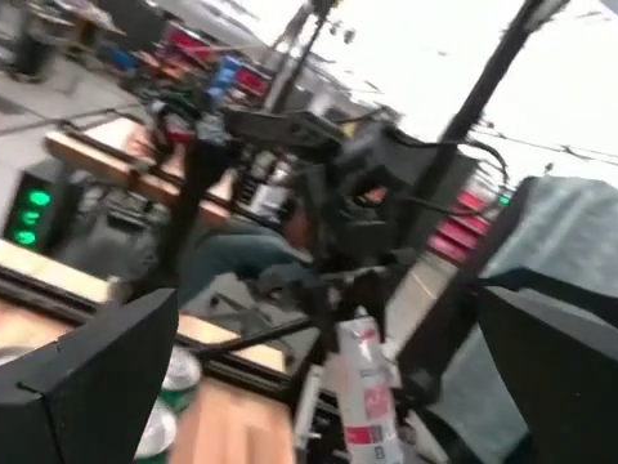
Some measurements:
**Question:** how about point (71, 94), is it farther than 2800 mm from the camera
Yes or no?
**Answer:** yes

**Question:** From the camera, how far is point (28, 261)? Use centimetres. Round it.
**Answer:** 84 cm

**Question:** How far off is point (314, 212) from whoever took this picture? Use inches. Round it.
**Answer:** 18 in

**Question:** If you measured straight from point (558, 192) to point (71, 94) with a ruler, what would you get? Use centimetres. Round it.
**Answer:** 560 cm

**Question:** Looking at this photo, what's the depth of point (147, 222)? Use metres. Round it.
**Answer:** 2.67 m

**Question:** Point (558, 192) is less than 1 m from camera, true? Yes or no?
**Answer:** no

